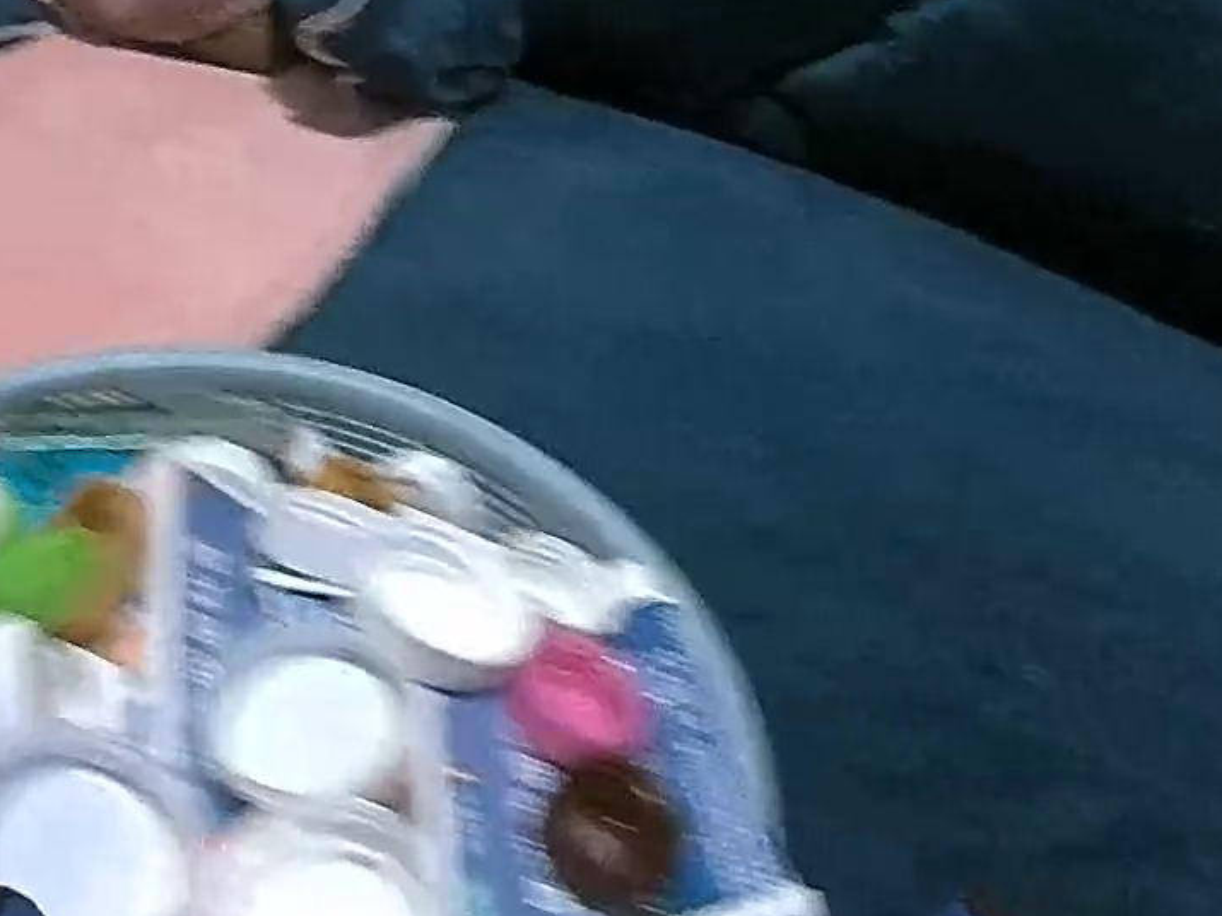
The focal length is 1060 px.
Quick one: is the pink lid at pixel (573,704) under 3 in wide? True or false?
true
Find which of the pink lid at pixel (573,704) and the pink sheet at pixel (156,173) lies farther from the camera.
pink sheet
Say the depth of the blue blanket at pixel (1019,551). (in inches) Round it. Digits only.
17
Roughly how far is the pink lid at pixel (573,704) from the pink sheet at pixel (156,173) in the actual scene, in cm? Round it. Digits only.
49
